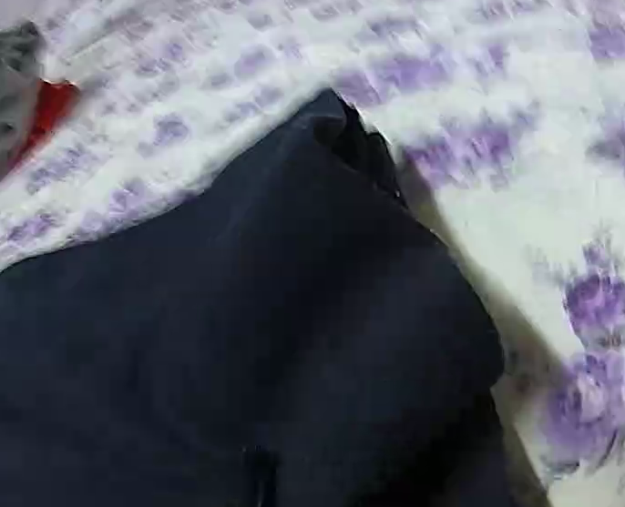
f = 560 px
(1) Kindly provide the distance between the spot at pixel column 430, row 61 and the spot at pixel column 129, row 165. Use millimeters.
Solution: Around 184 millimeters
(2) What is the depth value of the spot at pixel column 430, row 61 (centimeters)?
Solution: Around 26.6 centimeters
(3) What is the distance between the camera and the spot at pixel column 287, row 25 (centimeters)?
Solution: Around 43.7 centimeters
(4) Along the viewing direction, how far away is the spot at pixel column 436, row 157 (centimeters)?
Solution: Around 19.1 centimeters
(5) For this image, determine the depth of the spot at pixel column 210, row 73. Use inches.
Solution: Around 16.1 inches
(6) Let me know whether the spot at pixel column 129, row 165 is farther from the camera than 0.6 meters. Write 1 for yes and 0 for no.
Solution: 0
